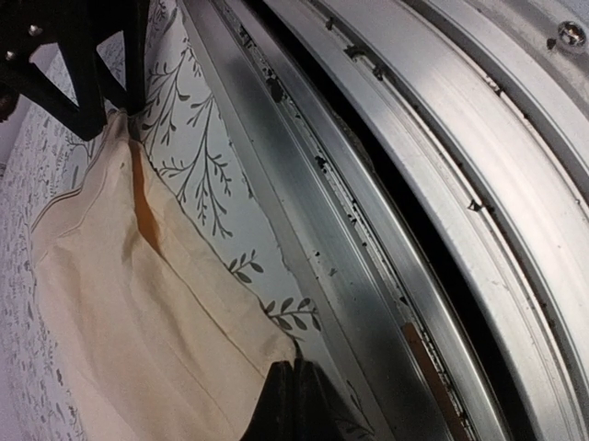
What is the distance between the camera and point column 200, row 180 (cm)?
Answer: Its depth is about 13.4 cm.
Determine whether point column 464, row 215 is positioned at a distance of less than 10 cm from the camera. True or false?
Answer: True.
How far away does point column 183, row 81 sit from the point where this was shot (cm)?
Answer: Its depth is about 15.5 cm.
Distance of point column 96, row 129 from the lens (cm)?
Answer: The camera is 13.1 cm from point column 96, row 129.
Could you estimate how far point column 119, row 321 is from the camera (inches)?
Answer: Roughly 5.7 in from the viewpoint.
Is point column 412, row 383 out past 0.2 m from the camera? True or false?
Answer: False.
